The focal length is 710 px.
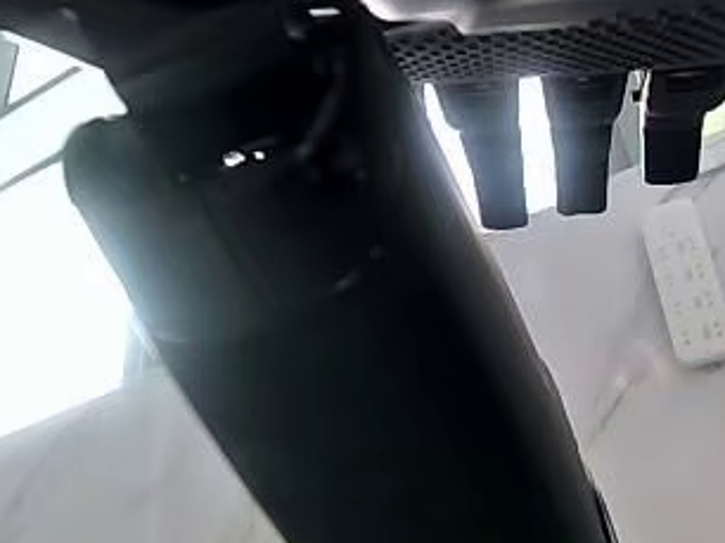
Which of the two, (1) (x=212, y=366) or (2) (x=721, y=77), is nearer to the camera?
(1) (x=212, y=366)

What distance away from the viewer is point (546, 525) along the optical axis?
0.069 m

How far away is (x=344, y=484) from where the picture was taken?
0.222 feet

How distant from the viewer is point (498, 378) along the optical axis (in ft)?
0.220

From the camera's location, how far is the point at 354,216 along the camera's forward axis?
0.196 feet

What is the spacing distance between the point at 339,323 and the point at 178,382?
16 millimetres

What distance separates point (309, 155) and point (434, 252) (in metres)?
0.014

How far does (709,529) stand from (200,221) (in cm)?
75.5

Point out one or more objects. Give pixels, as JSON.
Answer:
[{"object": "white multi-socket outlet", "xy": [693, 283]}]

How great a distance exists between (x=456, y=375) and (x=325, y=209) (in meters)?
0.019

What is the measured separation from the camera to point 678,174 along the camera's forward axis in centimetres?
15.9

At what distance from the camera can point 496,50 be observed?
0.285ft

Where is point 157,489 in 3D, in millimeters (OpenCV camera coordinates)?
(-283, 309, 1077)

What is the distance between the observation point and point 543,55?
8.8cm

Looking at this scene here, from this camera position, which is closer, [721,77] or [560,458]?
[560,458]

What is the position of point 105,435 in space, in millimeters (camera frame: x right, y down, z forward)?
(-395, 258, 1214)

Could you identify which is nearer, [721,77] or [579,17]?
[579,17]

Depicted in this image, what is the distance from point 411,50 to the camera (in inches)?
3.57
